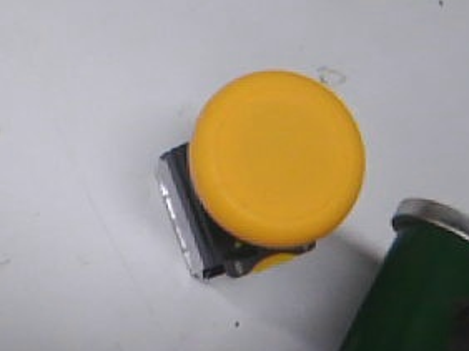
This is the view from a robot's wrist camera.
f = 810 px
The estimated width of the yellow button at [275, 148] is 3.7 centimeters.
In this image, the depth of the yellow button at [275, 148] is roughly 17.2 centimeters.
